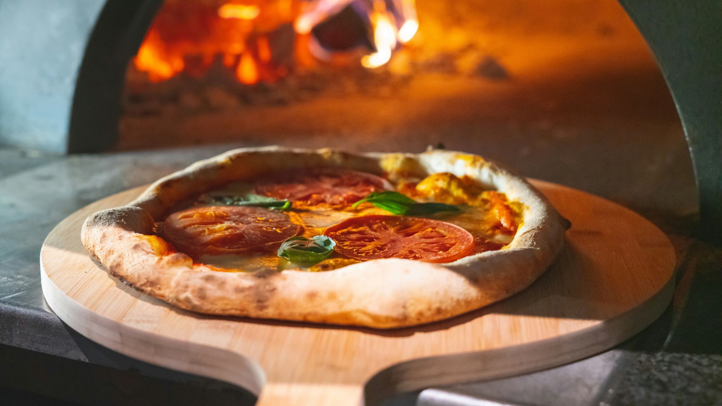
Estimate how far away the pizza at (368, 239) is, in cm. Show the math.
Edges: (80, 232), (565, 242)
Real size ≈ 27.0 cm
Size in the image = √((565 − 80)² + (242 − 232)²) = 485 px
Focal length ≈ 1750 px
Distance = focal length × real size ÷ size in the image = 1750 × 27.0 ÷ 485 = 97.4 cm
